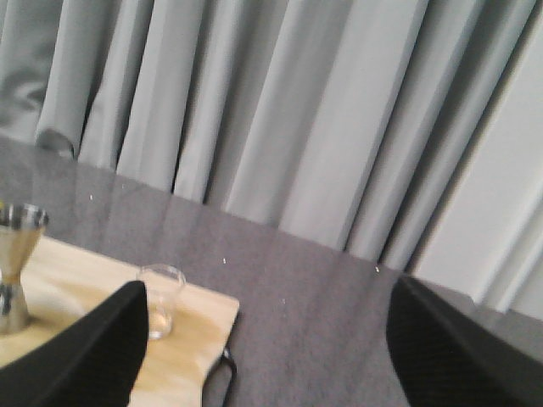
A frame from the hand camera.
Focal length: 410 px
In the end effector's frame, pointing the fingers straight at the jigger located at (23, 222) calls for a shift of 21.1 cm left and 7.6 cm down.
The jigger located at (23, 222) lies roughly 32.1 cm from the fingertips.
